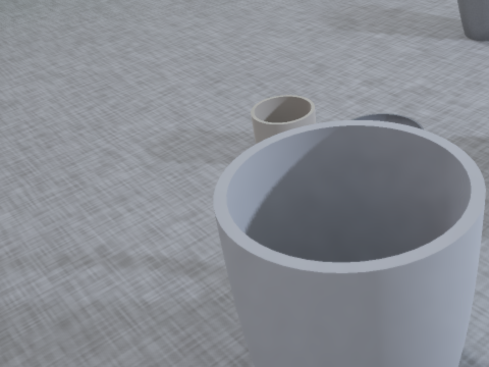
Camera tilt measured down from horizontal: 33°
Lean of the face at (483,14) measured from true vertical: 13°
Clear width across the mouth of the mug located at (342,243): 0.089m
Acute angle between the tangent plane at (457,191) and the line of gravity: 0°
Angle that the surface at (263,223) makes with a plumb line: 2°
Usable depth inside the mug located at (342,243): 0.094m
